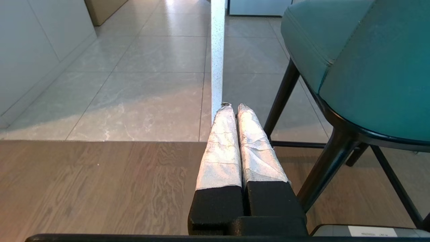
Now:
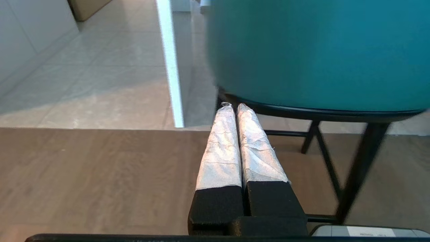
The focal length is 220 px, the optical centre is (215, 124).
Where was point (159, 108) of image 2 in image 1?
[191, 118]
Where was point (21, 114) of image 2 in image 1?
[49, 125]
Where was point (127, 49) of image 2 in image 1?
[148, 54]
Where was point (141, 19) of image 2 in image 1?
[158, 23]
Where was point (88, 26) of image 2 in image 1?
[104, 30]
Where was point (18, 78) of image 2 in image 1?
[42, 87]
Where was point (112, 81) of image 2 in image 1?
[138, 88]
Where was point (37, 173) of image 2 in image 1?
[74, 191]
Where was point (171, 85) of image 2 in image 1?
[213, 96]
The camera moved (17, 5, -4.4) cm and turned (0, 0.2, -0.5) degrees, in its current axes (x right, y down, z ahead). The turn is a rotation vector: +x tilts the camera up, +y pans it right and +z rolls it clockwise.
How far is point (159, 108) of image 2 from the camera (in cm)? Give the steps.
Same point in image 1: (191, 118)
Lens distortion: small
Corrected for the turn = (191, 118) rotated by (0, -0.2, 0.5) degrees = (190, 118)
Parallax in x = 190 − 159 = 31 px
Pixels from centre = 190 − 215 = -25 px
Depth = (focal length × move right − pixels from centre × move ahead) / parallax = (220 × 17 − (-25) × (-4.4)) / 31 = (3740 − 110) / 31 = 3630 / 31 = 117.1 cm
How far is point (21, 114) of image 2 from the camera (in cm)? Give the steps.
Same point in image 1: (49, 125)
Lens distortion: small
Corrected for the turn = (49, 125) rotated by (0, -0.2, 0.5) degrees = (48, 124)
Parallax in x = 48 − 21 = 27 px
Pixels from centre = 48 − 215 = -167 px
Depth = (focal length × move right − pixels from centre × move ahead) / parallax = (220 × 17 − (-167) × (-4.4)) / 27 = (3740 − 734.8) / 27 = 3005.2 / 27 = 111.3 cm
